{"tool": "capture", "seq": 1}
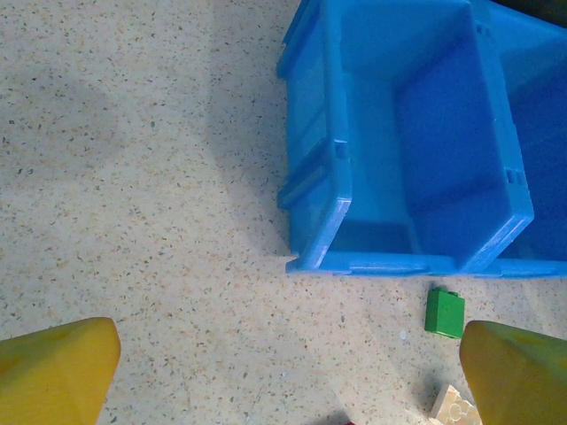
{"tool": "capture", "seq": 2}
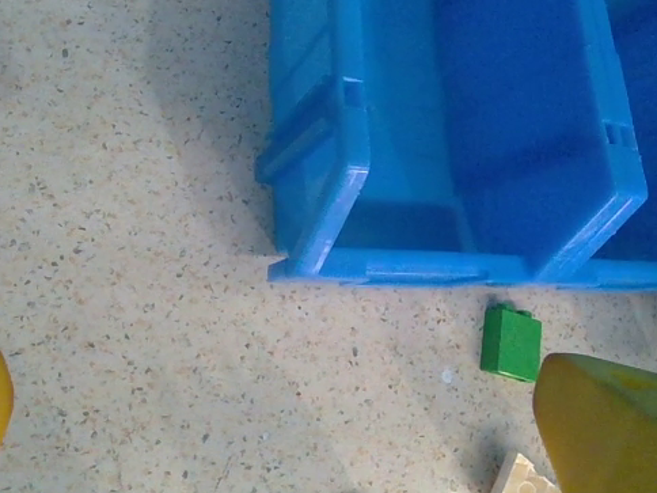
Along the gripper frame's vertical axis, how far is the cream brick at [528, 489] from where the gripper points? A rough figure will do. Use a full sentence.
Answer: The gripper's vertical error to the cream brick at [528, 489], expressed in its own frame, is 22 cm down.
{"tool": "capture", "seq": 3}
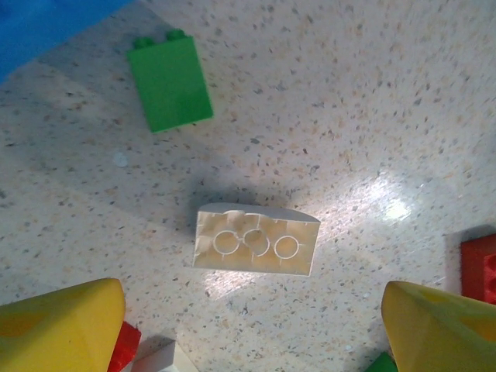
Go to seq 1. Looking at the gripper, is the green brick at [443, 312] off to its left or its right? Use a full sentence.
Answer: Relative to the end effector, the green brick at [443, 312] falls on the right.
